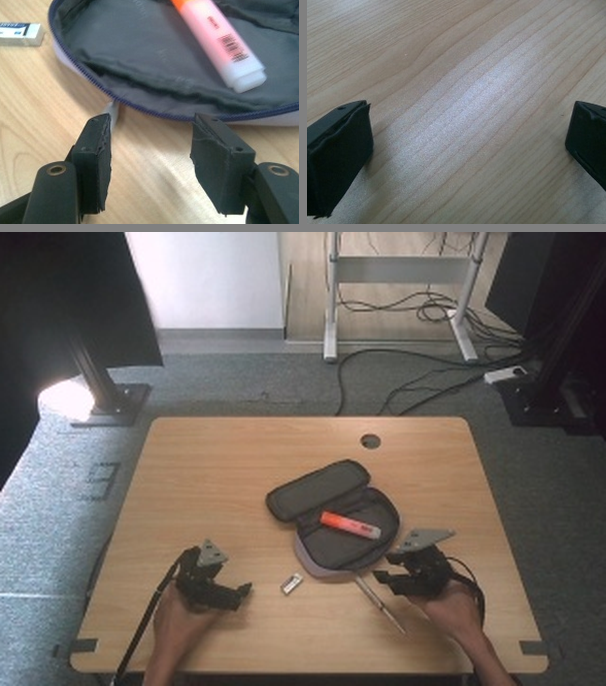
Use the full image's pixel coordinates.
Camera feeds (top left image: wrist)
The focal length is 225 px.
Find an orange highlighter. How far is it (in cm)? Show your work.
Position in the image: (217, 38)
Opposite edges: (204, 47), (232, 28)
Span in pixels = sqrt((232 - 204)^2 + (47 - 28)^2) = 34 px
Actual span: about 2.4 cm
Depth = focal length * actual span / span in pixels = 225 * 2.4 / 34 = 15.9 cm
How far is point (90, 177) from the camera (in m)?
0.070
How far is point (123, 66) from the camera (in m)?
0.170
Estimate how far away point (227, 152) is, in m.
0.071
